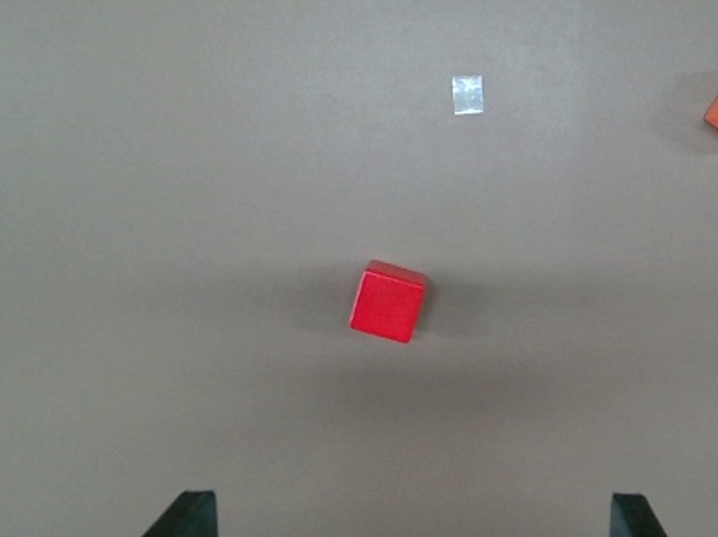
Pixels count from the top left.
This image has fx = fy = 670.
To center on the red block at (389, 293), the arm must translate left.
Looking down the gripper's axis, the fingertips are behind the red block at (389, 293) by 35.5 centimeters.
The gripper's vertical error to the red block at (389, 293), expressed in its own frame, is 0.3 centimeters up.
